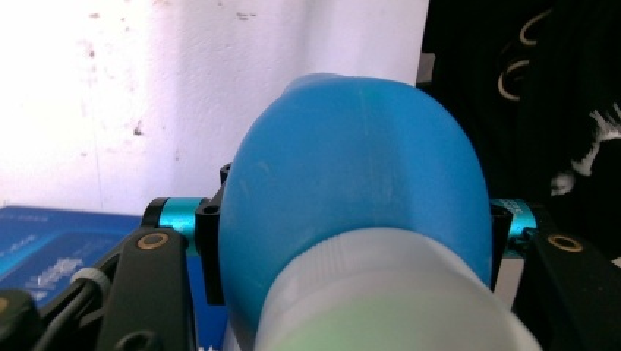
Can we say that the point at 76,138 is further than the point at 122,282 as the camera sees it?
Yes

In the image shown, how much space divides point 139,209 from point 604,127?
0.48 meters

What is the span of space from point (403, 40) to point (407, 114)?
0.24m

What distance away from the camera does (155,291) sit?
0.212ft

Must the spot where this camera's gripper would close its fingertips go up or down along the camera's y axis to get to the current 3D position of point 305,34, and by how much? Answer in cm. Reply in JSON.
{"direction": "up", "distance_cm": 13.4}

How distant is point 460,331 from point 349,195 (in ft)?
0.12

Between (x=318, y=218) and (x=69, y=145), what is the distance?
12.77 inches

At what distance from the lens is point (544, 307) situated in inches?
2.81

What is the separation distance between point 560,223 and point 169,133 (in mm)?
461

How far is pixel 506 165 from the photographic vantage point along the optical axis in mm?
383

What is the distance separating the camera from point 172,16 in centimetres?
27.4

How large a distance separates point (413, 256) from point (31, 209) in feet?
1.25

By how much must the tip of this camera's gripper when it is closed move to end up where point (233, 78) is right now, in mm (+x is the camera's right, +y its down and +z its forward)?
(-80, -97, 177)

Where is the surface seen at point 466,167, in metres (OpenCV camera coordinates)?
(0.043, -0.002, 0.088)

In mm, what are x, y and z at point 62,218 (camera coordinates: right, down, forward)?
(-233, 40, 296)

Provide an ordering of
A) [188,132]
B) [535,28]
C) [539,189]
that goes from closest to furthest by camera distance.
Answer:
[188,132]
[535,28]
[539,189]

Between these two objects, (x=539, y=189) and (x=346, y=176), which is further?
(x=539, y=189)

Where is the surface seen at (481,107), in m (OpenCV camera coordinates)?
(0.207, -0.083, 0.384)

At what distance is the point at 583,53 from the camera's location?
0.32 meters

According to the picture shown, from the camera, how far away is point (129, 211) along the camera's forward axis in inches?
12.57

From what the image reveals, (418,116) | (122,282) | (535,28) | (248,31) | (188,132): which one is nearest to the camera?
(122,282)

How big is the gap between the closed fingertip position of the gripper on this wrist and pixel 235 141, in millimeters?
213

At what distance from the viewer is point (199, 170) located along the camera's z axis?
312 millimetres

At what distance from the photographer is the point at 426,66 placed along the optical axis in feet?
1.30

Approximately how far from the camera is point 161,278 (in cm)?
6.8

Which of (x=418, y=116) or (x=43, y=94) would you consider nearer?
(x=418, y=116)

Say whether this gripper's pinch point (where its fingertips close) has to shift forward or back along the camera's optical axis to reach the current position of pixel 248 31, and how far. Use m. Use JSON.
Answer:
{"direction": "forward", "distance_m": 0.167}
